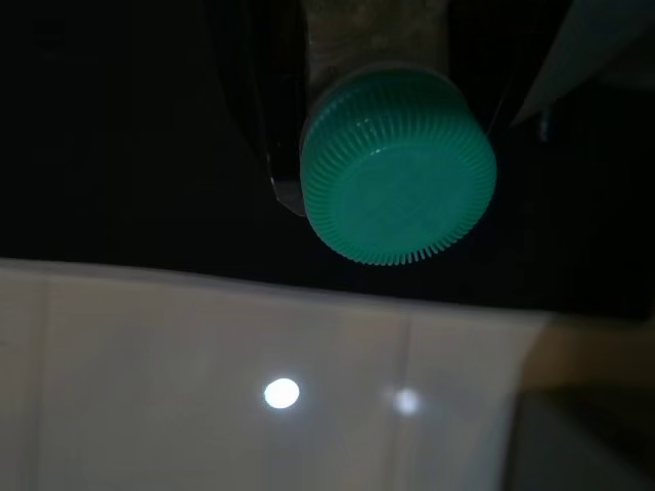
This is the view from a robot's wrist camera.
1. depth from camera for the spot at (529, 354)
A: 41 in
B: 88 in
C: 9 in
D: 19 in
D
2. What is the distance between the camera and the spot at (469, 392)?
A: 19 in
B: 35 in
A
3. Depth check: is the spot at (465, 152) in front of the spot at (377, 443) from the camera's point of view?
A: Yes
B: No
A
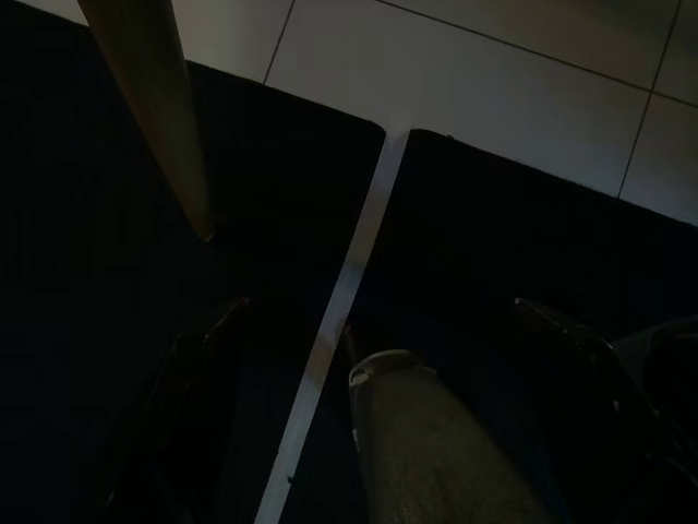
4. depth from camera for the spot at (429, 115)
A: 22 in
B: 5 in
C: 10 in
A
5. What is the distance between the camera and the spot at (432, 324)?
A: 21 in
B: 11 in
A
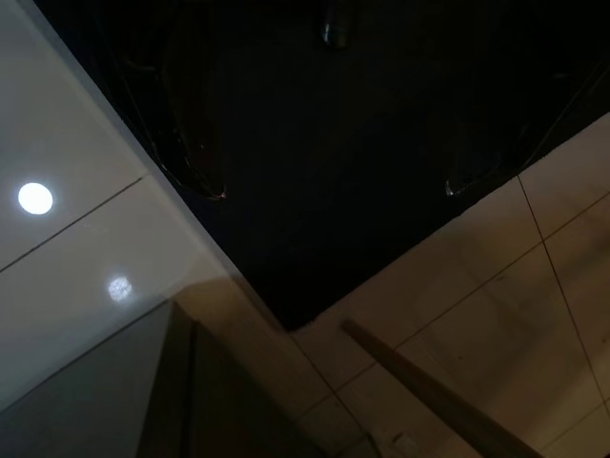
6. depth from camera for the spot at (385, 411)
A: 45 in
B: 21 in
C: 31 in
C
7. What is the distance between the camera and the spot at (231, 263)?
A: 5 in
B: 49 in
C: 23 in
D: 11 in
C
